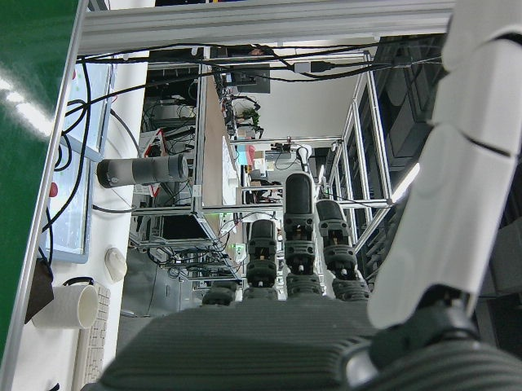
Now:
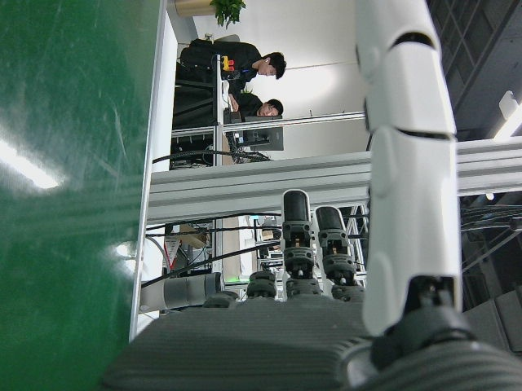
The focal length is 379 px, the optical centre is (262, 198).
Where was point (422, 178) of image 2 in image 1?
moved
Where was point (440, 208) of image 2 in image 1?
moved
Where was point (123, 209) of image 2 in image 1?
out of view
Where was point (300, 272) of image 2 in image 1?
moved
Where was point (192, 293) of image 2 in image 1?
[158, 171]
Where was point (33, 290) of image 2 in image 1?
out of view
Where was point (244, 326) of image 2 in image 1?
on the gripper
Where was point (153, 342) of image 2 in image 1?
on the gripper
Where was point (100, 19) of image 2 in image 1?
out of view
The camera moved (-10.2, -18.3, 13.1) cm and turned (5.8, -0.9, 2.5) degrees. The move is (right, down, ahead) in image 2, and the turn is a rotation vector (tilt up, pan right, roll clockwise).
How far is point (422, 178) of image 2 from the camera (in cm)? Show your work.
In image 1: it moved, so can't triangulate
Depth by eye: about 8.6 cm
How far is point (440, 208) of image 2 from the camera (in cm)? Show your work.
In image 1: it moved, so can't triangulate
Depth by eye: about 8.5 cm
